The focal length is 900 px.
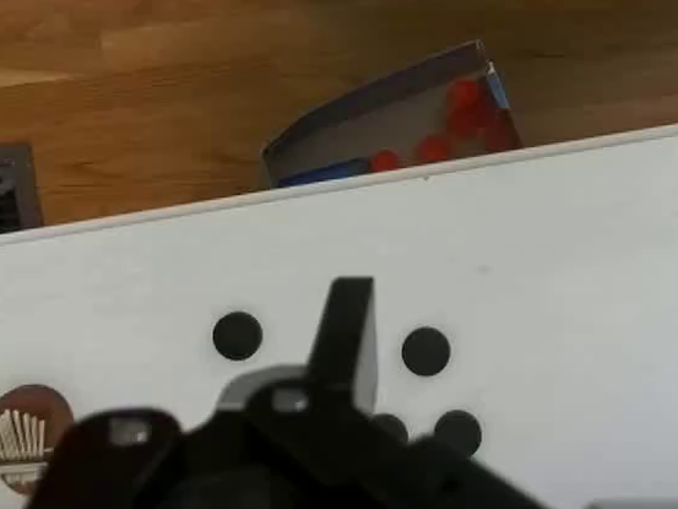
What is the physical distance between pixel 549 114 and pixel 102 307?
2.357ft

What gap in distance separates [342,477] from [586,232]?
48.9 centimetres

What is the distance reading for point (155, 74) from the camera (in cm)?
125.1

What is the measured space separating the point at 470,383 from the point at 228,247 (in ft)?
0.59

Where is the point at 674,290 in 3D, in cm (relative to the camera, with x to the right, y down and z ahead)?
(21.4, 2.3, 55.4)

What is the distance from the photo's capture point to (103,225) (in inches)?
24.27

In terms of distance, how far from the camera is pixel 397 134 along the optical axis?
997mm

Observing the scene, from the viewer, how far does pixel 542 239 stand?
1.854ft

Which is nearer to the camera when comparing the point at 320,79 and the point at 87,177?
the point at 320,79

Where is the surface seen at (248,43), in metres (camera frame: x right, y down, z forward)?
(-0.120, -0.284, 1.217)

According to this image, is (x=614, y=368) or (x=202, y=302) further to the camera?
(x=202, y=302)

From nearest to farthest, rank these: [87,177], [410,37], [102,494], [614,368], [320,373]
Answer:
1. [102,494]
2. [320,373]
3. [614,368]
4. [410,37]
5. [87,177]

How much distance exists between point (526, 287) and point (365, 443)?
1.570 feet

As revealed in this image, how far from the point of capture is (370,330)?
156 mm

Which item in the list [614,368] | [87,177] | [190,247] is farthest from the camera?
[87,177]

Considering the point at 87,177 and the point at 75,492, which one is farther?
the point at 87,177

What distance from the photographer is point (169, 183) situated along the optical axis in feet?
4.17

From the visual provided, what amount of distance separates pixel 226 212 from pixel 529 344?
8.46 inches

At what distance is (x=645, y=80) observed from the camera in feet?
3.69

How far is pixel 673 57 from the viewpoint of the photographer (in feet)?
3.66

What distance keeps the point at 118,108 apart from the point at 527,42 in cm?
56.4

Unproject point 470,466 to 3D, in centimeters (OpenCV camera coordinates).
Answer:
(1.4, 2.3, 9.6)

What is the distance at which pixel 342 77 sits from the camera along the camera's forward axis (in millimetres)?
1198
